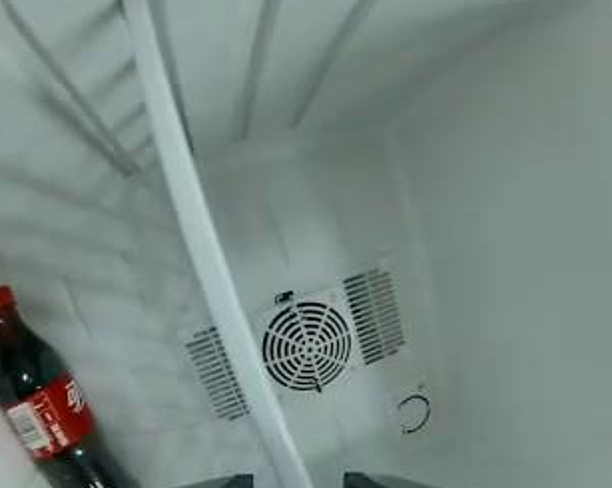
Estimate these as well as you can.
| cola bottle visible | yes |
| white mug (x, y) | white mug not visible |
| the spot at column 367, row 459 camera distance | 25.2 cm |
